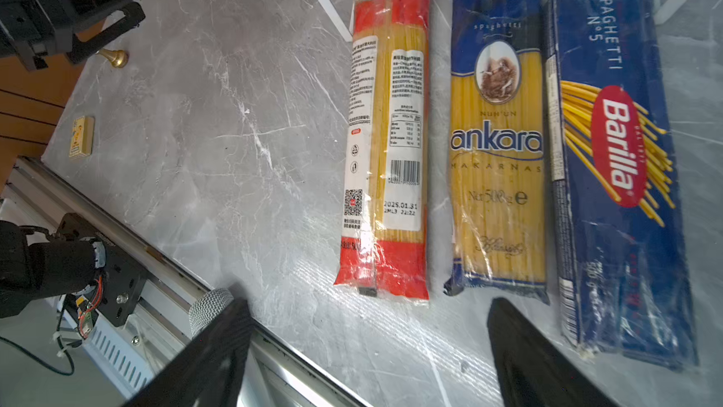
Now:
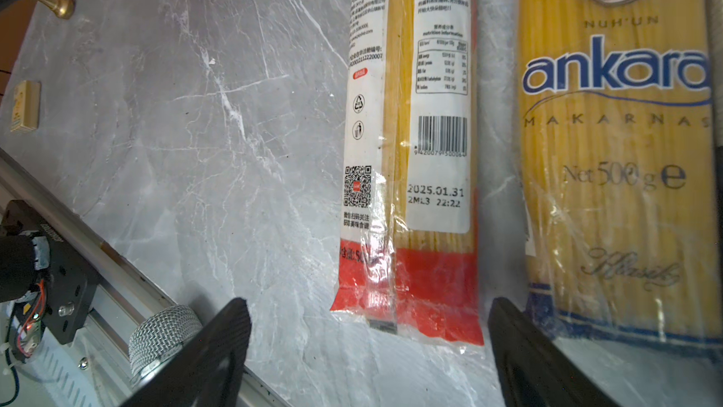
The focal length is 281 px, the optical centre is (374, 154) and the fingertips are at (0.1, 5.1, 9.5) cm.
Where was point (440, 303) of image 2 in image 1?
[403, 274]
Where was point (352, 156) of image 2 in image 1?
[350, 183]
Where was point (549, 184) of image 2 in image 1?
[462, 201]
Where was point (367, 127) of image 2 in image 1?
[360, 165]
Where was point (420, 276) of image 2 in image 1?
[390, 257]
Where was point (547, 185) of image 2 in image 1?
[461, 202]
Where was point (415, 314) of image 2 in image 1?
[388, 281]
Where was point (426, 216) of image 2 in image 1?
[395, 220]
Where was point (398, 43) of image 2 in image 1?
[380, 114]
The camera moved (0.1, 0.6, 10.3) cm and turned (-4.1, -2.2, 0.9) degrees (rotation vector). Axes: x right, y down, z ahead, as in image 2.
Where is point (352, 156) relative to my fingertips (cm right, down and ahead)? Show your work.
Same point in image 1: (350, 183)
Lens distortion: small
Without the rotation = (350, 183) rotated by (4.1, 2.2, -0.9) degrees = (361, 163)
Disparity in x = 361 − 352 = 9 px, too small to triangulate
Estimated depth ≈ 17.2 cm
Right of the camera = (x − centre x) × depth / focal length = (352 − 374) × 17.2 / 281 = -1.3 cm
Down from the camera = (y − centre y) × depth / focal length = (156 − 154) × 17.2 / 281 = 0.1 cm
Offset = (right, down, depth) − fingertips = (-1.3, 0.1, 17.2) − (0.1, 5.1, 9.5) = (-1.4, -5.0, 7.7) cm
Would the fingertips close on that exact spot? no
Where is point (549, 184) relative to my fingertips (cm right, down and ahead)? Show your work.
Same point in image 1: (462, 201)
Lens distortion: small
Without the rotation = (462, 201) rotated by (4.1, 2.2, -0.9) degrees = (474, 180)
Disparity in x = 474 − 549 = -75 px
Pixels from centre = 474 − 374 = 100 px
Depth = (focal length × move right − pixels from centre × move ahead) / disparity = (281 × 0.1 − 100 × 10.3) / (-75) = (28.1 − 1030) / (-75) = -1001.9 / (-75) = 13.4 cm
Right of the camera = (x − centre x) × depth / focal length = (549 − 374) × 13.4 / 281 = 8.3 cm
Down from the camera = (y − centre y) × depth / focal length = (184 − 154) × 13.4 / 281 = 1.4 cm
Offset = (right, down, depth) − fingertips = (8.3, 1.4, 13.4) − (0.1, 5.1, 9.5) = (8.2, -3.7, 3.9) cm
Would the fingertips close on that exact spot? no
